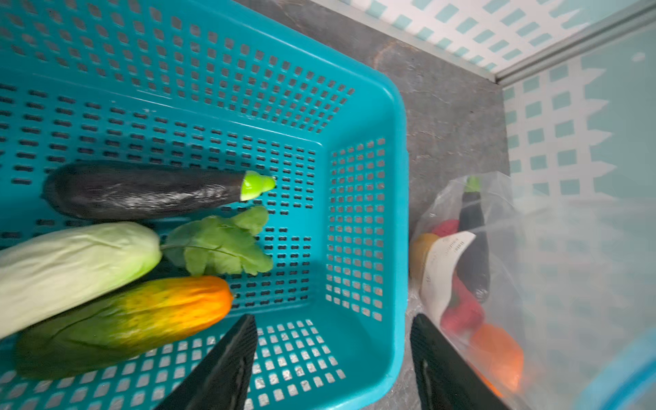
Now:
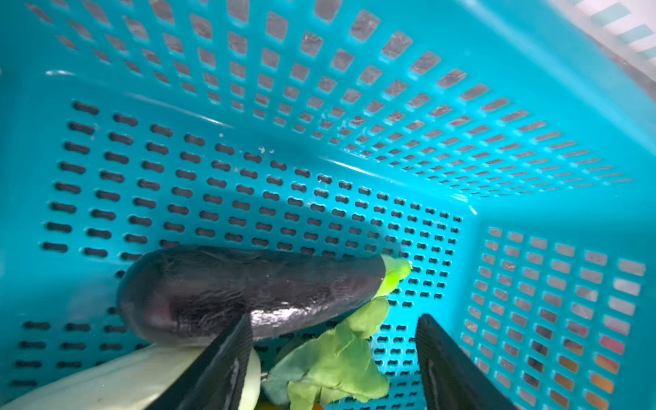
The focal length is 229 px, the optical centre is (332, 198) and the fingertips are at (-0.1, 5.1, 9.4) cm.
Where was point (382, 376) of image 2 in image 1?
[268, 257]
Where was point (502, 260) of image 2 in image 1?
[339, 169]
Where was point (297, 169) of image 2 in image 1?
[176, 122]
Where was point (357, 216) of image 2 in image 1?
[230, 152]
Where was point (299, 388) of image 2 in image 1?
[192, 253]
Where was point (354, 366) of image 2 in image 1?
[235, 239]
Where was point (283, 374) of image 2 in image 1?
[176, 240]
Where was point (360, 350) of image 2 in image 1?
[242, 234]
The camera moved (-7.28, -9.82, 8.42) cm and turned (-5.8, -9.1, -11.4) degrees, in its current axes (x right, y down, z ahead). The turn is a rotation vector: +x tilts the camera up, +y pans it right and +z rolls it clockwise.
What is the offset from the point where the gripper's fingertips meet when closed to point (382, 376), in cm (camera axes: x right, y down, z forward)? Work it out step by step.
In image 1: (268, 257)
Lens distortion: small
Corrected for the turn = (268, 257) rotated by (5.8, 9.1, 11.4) degrees = (299, 222)
Shift in y = 222 − 376 = -154 px
Pixels from centre = 222 − 198 = 24 px
Depth = (focal length × move down − pixels from centre × move ahead) ÷ shift = (229 × (-9.82) − 24 × 8.42) ÷ (-154) = (-2248.78 − 202.08) ÷ (-154) = -2450.86 ÷ (-154) = 15.9 cm
Right of the camera ≈ 3.5 cm
Down from the camera ≈ 11.6 cm
Offset = (right, down, depth) − fingertips = (3.5, 11.6, 15.9) − (-0.1, 5.1, 9.4) = (3.6, 6.5, 6.5) cm
Would closing now pinch that exact spot? no
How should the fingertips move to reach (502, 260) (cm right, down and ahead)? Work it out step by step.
In image 1: (339, 169)
Lens distortion: small
Corrected for the turn = (339, 169) rotated by (5.8, 9.1, 11.4) degrees = (384, 150)
Shift in x = 384 − 502 = -118 px
Pixels from centre = 384 − 332 = 52 px
Depth = (focal length × move right − pixels from centre × move ahead) ÷ shift = (229 × (-7.28) − 52 × 8.42) ÷ (-118) = (-1667.12 − 437.84) ÷ (-118) = -2104.96 ÷ (-118) = 17.8 cm
Right of the camera ≈ 13.2 cm
Down from the camera ≈ 4.6 cm
Offset = (right, down, depth) − fingertips = (13.2, 4.6, 17.8) − (-0.1, 5.1, 9.4) = (13.3, -0.5, 8.4) cm
Would closing now pinch that exact spot? no
